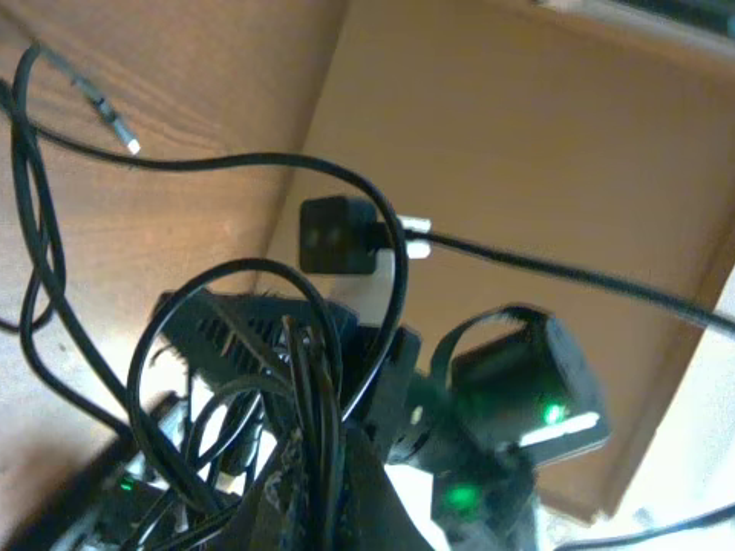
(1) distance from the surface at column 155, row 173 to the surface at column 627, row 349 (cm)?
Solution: Somewhere around 87.1 cm.
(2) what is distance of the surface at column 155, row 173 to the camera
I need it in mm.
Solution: I'd estimate 368 mm.
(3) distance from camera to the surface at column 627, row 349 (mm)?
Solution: About 929 mm.
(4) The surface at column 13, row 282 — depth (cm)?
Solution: It's roughly 24.8 cm from the lens.
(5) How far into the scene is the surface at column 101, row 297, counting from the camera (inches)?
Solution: 13.8 in, roughly.
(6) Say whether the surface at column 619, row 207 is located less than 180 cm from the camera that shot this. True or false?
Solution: true
